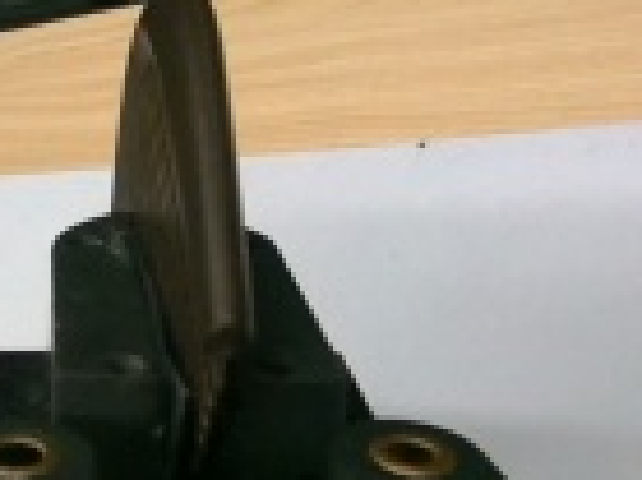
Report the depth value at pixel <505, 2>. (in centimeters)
34.8 centimeters
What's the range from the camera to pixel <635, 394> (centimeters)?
24.7 centimeters
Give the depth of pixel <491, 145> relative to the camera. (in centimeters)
29.5 centimeters
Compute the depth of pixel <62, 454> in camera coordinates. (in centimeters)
6.9 centimeters
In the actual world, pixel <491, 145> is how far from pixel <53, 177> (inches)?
6.2 inches
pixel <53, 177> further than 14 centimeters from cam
yes
